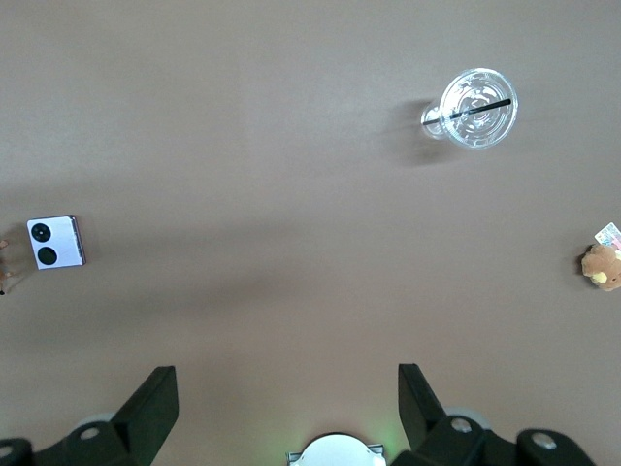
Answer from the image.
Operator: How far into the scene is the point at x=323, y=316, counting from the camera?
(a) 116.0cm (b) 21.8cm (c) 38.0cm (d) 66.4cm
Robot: d
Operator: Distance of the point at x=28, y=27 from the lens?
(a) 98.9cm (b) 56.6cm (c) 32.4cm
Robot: b
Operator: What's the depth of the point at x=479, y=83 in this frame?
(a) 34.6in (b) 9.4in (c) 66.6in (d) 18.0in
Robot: d
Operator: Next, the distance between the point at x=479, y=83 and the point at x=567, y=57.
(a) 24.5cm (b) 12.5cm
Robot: a
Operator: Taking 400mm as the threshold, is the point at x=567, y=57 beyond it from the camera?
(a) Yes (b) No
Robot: a
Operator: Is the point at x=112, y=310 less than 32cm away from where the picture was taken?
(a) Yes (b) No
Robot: b
